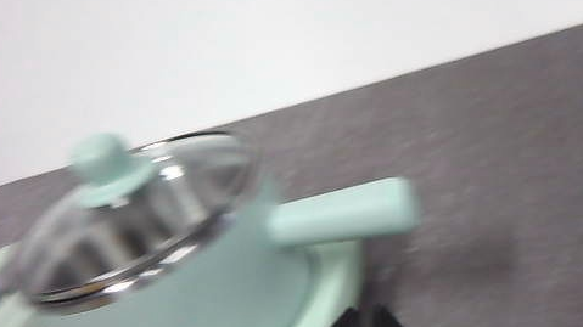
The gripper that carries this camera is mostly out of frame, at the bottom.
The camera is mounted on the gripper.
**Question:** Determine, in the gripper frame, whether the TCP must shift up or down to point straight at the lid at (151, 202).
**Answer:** down

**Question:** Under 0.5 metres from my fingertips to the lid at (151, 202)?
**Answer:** Yes

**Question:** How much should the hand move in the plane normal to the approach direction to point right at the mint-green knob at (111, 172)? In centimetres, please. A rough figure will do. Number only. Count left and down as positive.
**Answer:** +14, +3

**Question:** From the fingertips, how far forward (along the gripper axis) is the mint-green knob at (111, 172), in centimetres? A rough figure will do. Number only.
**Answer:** 19

